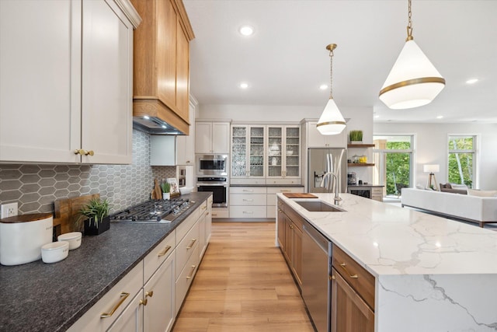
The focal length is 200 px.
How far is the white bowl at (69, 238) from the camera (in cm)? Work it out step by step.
Edge pixels: (57, 239), (81, 239)
Real size ≈ 12.9 cm
Size in pixels = 81 - 57 = 24 px
Distance from the camera = focal length · real size / size in pixels = 200 · 12.9 / 24 = 107.5 cm
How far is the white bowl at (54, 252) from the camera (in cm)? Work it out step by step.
Edge pixels: (40, 250), (69, 250)
Real size ≈ 12.8 cm
Size in pixels = 69 - 40 = 29 px
Distance from the camera = focal length · real size / size in pixels = 200 · 12.8 / 29 = 88.3 cm
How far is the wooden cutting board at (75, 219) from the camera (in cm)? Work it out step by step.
Edge pixels: (58, 199), (100, 198)
Real size ≈ 25.8 cm
Size in pixels = √((100 - 58)² + (199 - 198)²) = 42 px
Distance from the camera = focal length · real size / size in pixels = 200 · 25.8 / 42 = 122.9 cm
